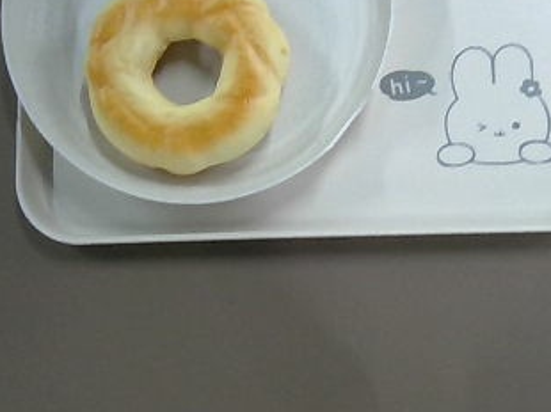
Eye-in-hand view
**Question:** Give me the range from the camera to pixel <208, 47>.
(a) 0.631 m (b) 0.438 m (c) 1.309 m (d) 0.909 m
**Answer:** (b)

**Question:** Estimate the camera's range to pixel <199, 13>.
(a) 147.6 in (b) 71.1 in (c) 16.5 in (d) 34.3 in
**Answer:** (c)

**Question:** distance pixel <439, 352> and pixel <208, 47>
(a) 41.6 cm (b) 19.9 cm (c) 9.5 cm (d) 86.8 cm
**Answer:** (b)

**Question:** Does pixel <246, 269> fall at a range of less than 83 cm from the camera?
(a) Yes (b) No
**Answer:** (a)

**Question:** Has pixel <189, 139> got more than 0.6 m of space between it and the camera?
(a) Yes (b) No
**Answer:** (b)

